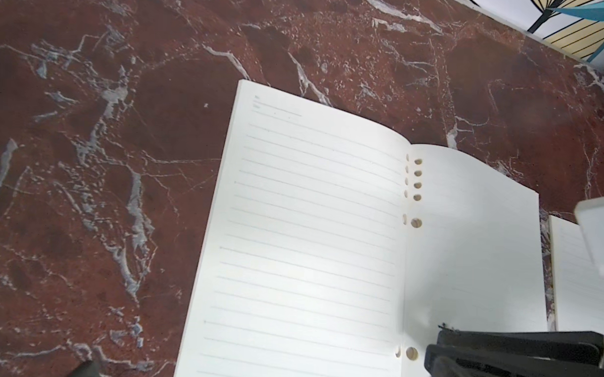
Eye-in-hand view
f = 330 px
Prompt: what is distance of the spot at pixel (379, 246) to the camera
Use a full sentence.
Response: The distance from the camera to the spot at pixel (379, 246) is 25.2 cm.

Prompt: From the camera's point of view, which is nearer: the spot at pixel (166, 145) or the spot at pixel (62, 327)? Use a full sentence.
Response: Between the spot at pixel (166, 145) and the spot at pixel (62, 327), the one more in the foreground is the spot at pixel (62, 327).

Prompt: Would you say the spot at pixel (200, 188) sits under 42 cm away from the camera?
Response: yes

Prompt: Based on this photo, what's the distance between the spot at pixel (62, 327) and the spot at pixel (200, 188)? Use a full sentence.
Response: The Euclidean distance from the spot at pixel (62, 327) to the spot at pixel (200, 188) measures 9.8 cm.

